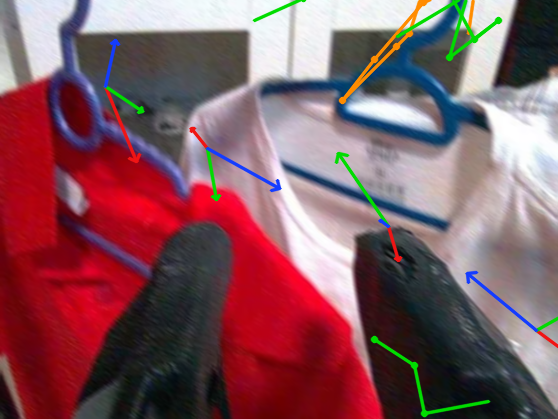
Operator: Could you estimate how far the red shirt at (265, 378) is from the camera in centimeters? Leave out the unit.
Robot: 21.9
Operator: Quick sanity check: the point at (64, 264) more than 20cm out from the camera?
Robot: yes
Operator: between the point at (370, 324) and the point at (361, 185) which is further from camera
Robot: point at (361, 185)
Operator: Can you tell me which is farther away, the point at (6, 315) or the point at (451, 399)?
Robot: point at (6, 315)
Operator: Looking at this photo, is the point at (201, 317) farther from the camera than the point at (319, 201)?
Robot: no
